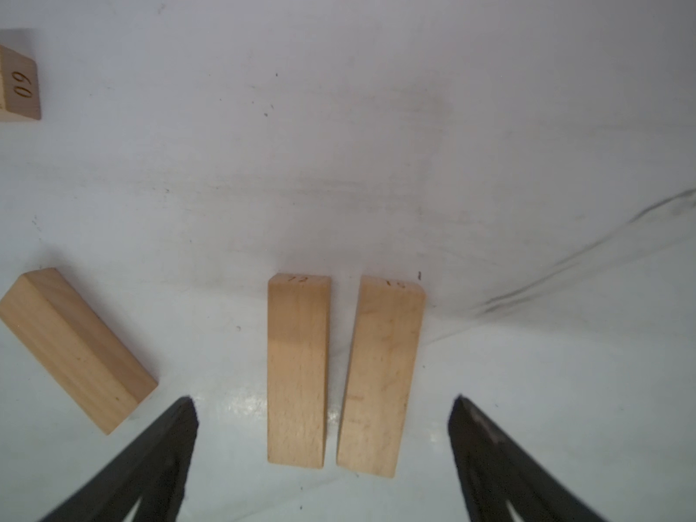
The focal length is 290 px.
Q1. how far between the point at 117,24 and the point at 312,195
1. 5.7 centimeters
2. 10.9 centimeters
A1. 2. 10.9 centimeters

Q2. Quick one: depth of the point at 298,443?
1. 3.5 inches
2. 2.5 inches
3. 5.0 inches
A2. 3. 5.0 inches

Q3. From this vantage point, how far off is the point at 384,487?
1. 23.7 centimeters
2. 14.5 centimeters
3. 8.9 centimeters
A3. 2. 14.5 centimeters

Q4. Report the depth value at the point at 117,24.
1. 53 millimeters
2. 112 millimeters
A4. 2. 112 millimeters

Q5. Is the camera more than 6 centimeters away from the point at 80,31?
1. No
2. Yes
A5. 2. Yes

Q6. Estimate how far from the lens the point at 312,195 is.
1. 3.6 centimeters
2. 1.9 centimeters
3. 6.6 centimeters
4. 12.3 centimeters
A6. 4. 12.3 centimeters

